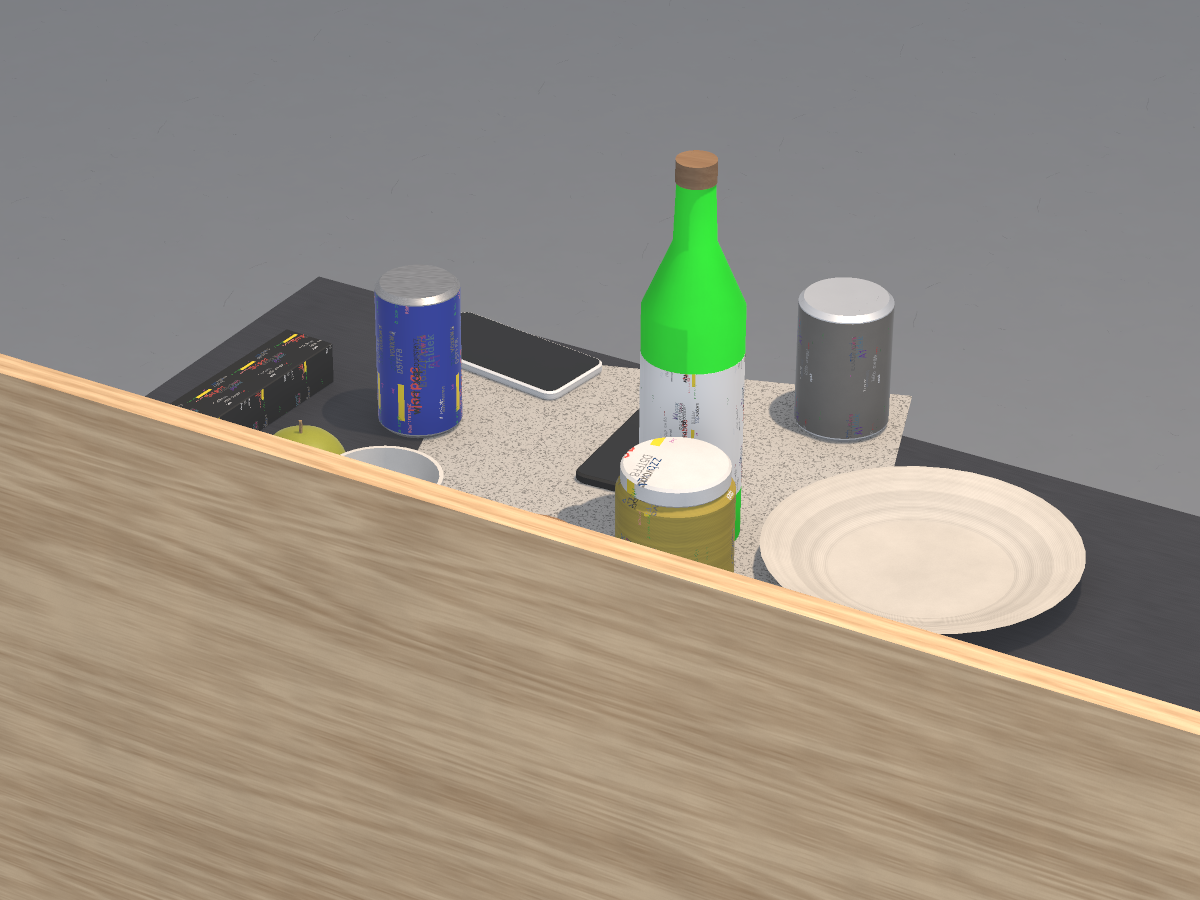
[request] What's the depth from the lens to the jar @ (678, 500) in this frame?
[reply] 237 cm
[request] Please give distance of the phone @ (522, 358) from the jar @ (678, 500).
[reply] 40 cm
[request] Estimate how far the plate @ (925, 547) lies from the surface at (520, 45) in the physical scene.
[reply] 262 cm
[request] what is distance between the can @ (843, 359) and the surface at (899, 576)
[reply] 22 cm
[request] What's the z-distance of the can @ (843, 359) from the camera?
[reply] 260 cm
